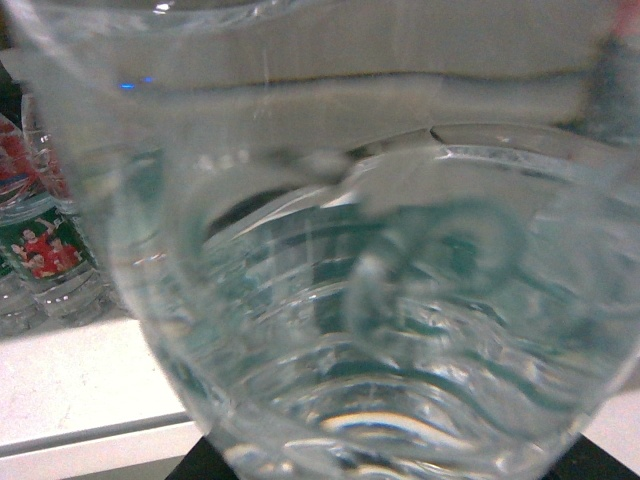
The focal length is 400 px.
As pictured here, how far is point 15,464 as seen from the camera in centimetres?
28.4

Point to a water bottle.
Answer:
[380, 301]

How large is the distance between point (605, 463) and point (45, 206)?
1.168ft

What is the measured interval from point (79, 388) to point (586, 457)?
14.77 inches

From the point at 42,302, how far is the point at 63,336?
44 mm

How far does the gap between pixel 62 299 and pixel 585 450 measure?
38.7 centimetres

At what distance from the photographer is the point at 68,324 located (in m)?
0.371

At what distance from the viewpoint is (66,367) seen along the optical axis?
349mm

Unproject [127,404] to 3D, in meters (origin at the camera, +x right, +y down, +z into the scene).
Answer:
(-0.154, 0.120, 0.305)

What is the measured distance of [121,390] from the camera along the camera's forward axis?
0.316 metres

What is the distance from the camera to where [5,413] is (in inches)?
12.19

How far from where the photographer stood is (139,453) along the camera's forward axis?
0.927 feet

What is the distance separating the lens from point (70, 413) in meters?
0.316

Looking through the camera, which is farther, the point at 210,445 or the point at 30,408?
the point at 30,408

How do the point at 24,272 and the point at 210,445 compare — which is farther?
the point at 24,272

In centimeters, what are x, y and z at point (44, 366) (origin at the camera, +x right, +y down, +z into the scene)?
(-25.0, 10.3, 34.9)

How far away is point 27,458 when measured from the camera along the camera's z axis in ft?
0.947
